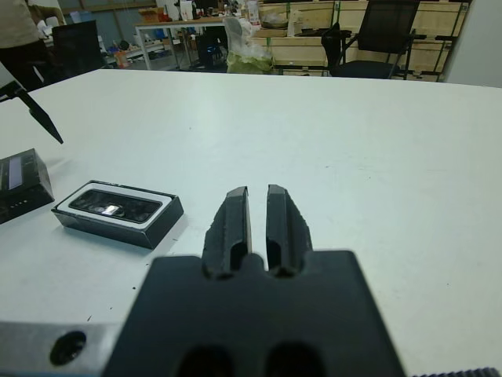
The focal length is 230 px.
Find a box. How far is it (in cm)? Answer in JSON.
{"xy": [118, 223], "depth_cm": 19.2}
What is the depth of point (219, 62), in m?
3.47
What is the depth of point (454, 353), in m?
0.13
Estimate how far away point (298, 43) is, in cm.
217.3
